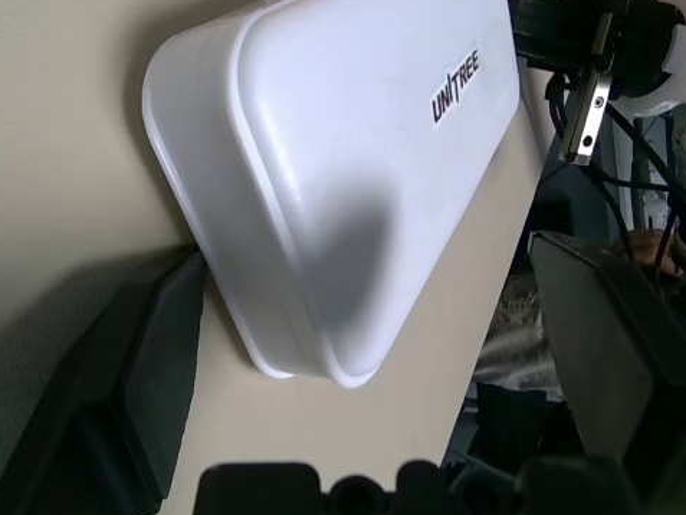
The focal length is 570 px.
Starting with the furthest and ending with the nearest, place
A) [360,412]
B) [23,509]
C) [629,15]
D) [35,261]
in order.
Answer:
1. [629,15]
2. [360,412]
3. [35,261]
4. [23,509]

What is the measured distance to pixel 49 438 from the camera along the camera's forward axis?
2.79 inches

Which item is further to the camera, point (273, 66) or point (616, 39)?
point (616, 39)

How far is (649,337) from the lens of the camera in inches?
3.30

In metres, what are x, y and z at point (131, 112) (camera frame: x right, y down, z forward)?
(-0.043, -0.030, 0.113)

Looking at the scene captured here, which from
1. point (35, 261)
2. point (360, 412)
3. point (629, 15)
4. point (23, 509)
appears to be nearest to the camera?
point (23, 509)

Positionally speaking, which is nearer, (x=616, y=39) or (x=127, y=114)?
(x=127, y=114)

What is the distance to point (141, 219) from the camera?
0.117m

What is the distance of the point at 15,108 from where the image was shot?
0.093 metres

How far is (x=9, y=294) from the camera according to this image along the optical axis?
0.095 m

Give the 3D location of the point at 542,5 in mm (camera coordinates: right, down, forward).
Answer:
(103, -131, 288)

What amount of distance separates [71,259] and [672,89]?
12.09 inches

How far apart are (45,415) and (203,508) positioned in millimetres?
28

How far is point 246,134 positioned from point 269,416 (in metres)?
0.087

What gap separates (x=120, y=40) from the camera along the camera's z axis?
0.358 feet

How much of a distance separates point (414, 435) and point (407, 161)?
13.9 centimetres

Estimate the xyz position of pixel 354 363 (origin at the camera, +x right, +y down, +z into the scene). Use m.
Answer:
(0.003, 0.024, 0.130)

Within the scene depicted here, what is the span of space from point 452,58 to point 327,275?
0.094 metres

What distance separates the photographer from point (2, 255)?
3.69 inches

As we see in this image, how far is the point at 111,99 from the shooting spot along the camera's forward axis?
0.357 feet

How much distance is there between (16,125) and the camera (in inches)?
3.68

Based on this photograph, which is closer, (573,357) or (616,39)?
(573,357)
